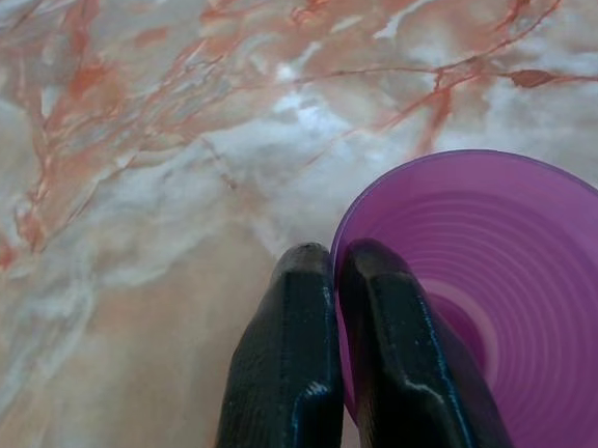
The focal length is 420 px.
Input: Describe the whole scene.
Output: A dark two-fingered gripper is holding the rim of a purple cup, with one finger inside it and one outside. Below is a pale surface with a marbled look and reddish-brown veins.
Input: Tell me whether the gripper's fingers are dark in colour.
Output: Yes, they are dark.
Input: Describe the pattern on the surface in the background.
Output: Marble-like, with reddish veins
Input: Work out whether point column 33, row 249 or point column 592, row 280 is the more distant one. Answer in a sentence.
Output: Point column 33, row 249, it's more distant.
Input: How far is the cup at column 495, row 292 from me, looking through this camera? Answer in a sentence.
Output: It's about 130mm away.
Input: For this image, determine the depth of point column 465, row 8. Answer in a sentence.
Output: The depth is 257mm.
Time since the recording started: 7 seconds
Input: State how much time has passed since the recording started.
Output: 7 seconds
